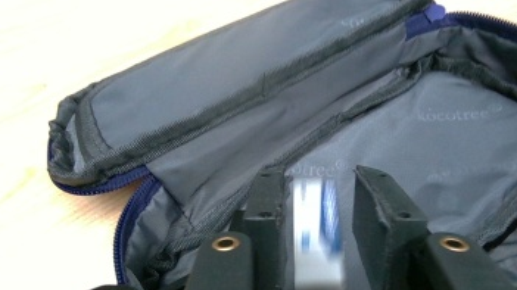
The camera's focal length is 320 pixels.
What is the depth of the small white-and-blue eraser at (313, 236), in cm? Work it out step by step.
Actual size ~ 1.7 cm
Opposite edges: (294, 237), (340, 236)
Apparent size = sqrt((340 - 294)**2 + (237 - 236)**2) = 46 px
Depth = focal length * actual size / apparent size = 320 * 1.7 / 46 = 11.8 cm
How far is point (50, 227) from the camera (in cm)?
15.8
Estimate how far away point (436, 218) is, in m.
0.140
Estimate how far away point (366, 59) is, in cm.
16.8
